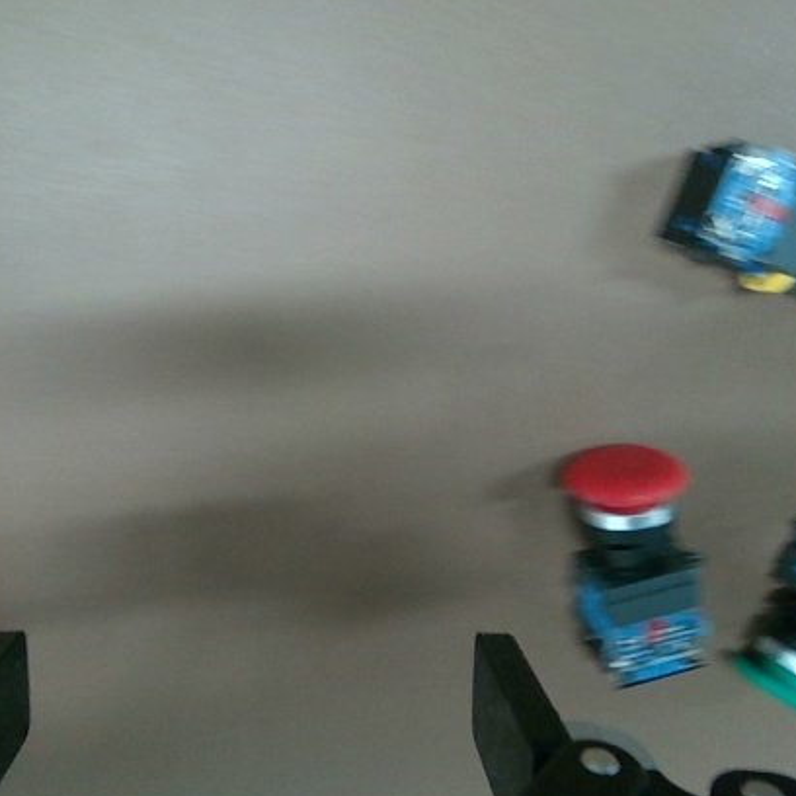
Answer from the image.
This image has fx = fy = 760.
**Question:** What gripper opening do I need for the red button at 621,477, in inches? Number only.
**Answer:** 1.6

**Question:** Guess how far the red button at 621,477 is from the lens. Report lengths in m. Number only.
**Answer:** 0.254

